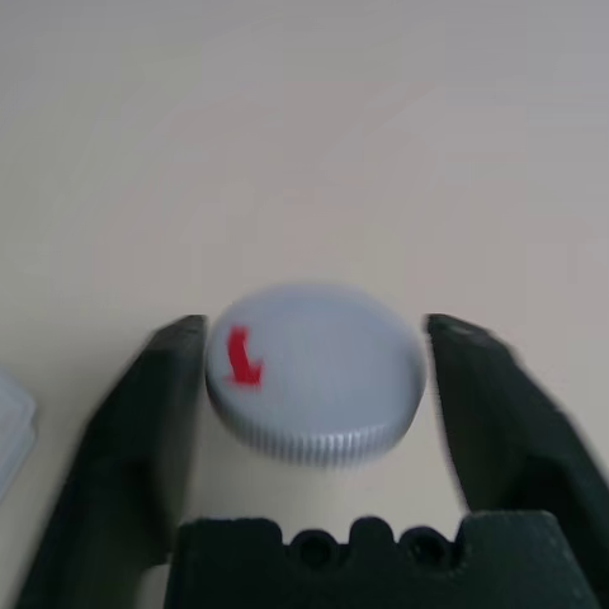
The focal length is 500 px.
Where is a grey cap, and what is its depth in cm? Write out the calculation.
Pixel: (317, 371)
Edges: (205, 363), (424, 384)
Size in the image = √((424 - 205)² + (384 - 363)²) = 220 px
Real size ≈ 4.9 cm
Depth = focal length · real size / size in the image = 500 · 4.9 / 220 = 11.1 cm
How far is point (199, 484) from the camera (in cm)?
19.9
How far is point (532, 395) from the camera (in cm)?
8.5
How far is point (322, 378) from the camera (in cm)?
10.6
